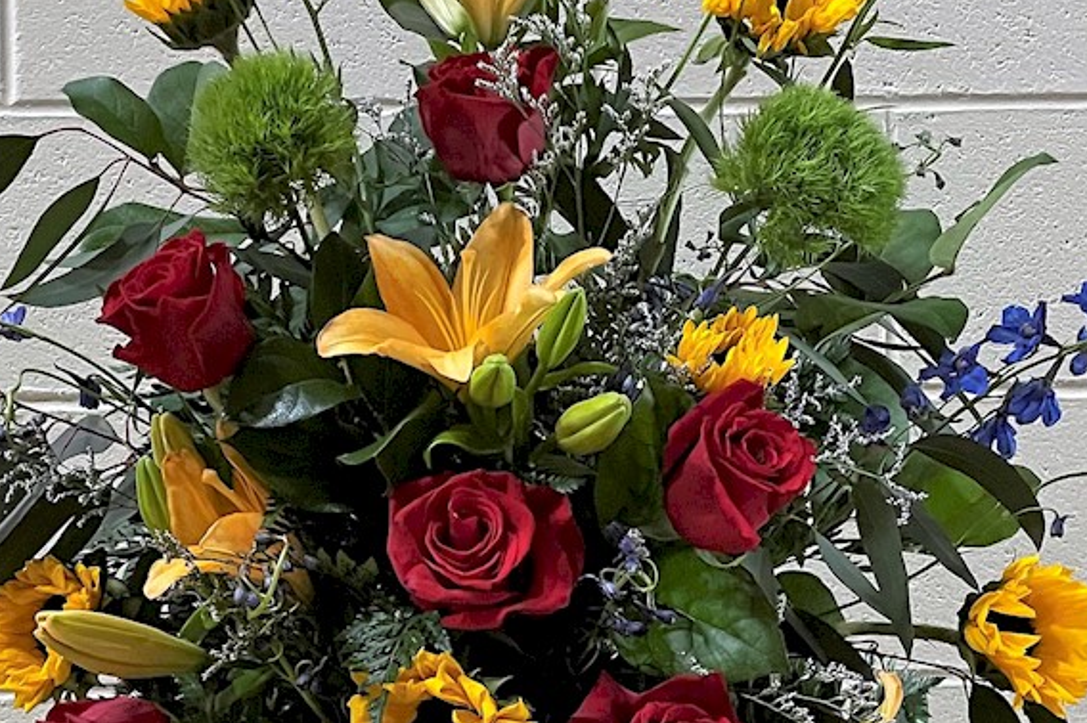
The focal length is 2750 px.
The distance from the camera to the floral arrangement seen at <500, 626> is 1.4 meters.
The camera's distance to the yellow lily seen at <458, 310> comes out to 1.4 meters.
